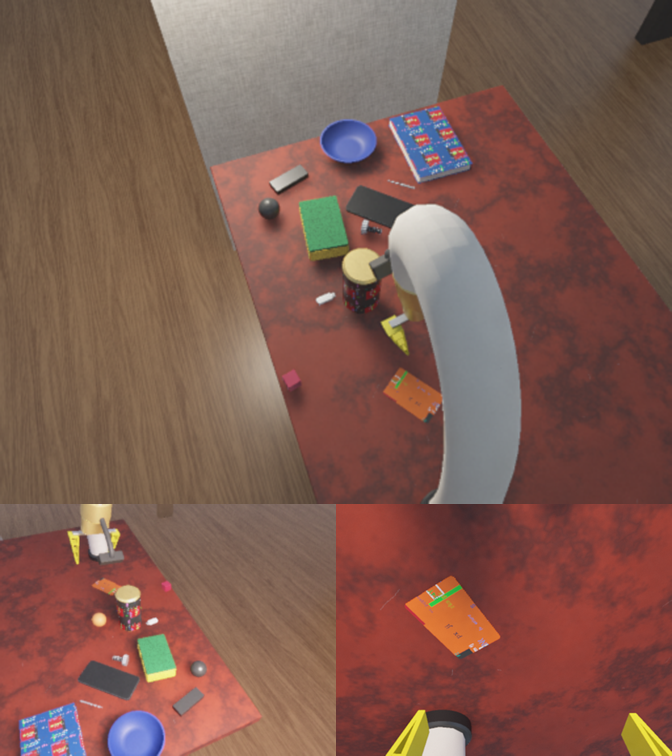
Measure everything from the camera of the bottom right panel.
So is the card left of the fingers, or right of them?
It's left for the card.
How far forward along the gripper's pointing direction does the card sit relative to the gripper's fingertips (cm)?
Looks like 12.9 centimetres.
